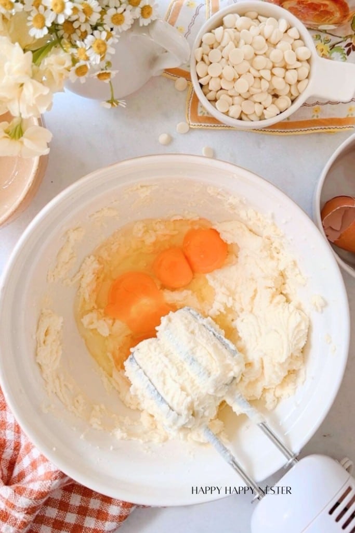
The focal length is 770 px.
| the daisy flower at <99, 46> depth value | 489 mm |
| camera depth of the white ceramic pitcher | 581 mm |
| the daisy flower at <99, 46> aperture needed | 21 mm |
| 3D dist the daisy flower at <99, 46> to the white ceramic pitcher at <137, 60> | 96 mm |
